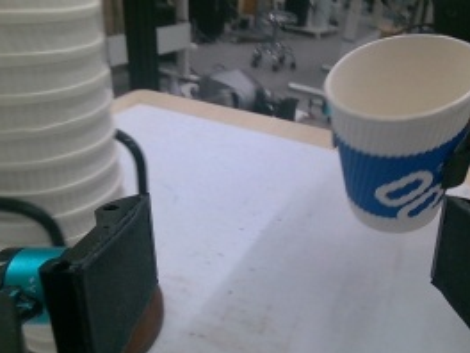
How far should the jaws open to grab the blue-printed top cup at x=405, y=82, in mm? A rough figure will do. I'd say 65 mm.
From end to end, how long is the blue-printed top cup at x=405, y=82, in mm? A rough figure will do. Roughly 104 mm.
